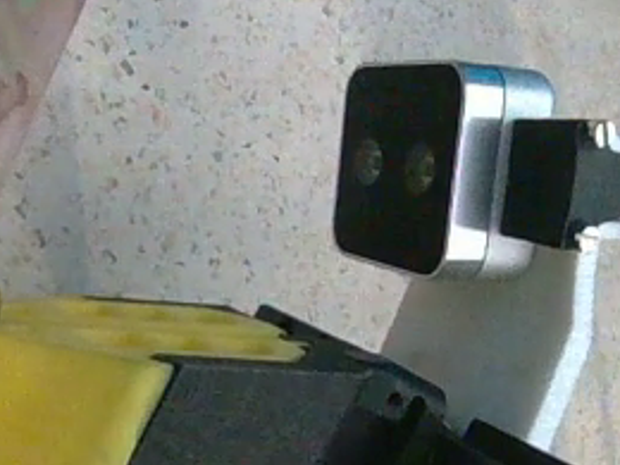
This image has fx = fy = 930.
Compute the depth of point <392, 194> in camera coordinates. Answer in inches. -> About 7.5 in from the camera.
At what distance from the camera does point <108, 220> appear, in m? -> The camera is 0.240 m from point <108, 220>.
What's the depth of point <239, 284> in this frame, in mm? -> Roughly 278 mm from the viewpoint.
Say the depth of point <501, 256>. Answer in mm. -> Somewhere near 179 mm.
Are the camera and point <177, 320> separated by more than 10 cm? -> Yes.
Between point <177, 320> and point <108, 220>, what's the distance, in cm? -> Estimated: 7.5 cm.
